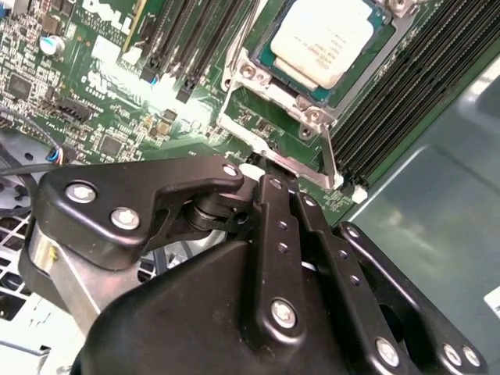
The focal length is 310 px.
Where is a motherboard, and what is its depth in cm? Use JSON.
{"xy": [322, 89], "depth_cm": 17.6}
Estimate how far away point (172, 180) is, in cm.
9.5
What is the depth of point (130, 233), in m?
0.070
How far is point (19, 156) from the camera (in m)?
0.212
